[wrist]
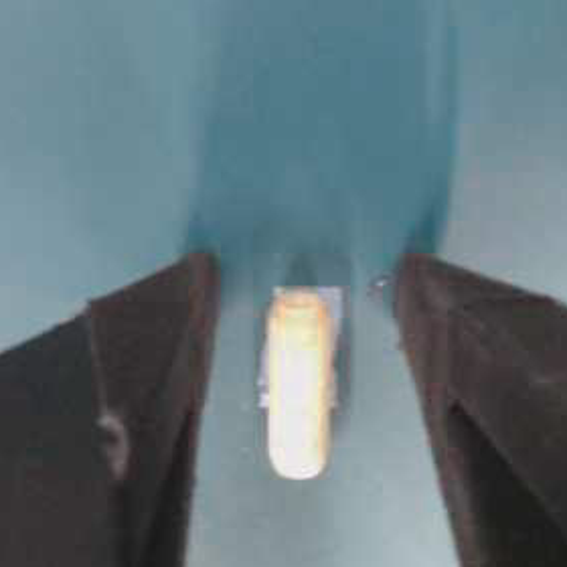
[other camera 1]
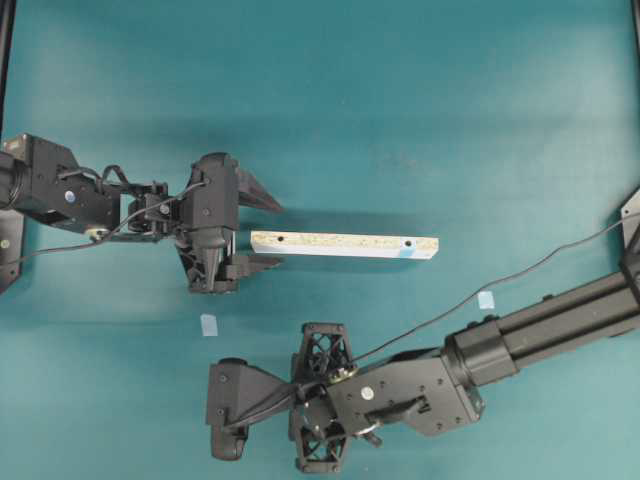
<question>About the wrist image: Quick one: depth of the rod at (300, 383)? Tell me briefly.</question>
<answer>The depth at the rod at (300, 383) is 6.2 inches.</answer>
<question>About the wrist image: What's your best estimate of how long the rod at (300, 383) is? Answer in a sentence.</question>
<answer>From one end to the other, the rod at (300, 383) is roughly 0.9 inches.</answer>
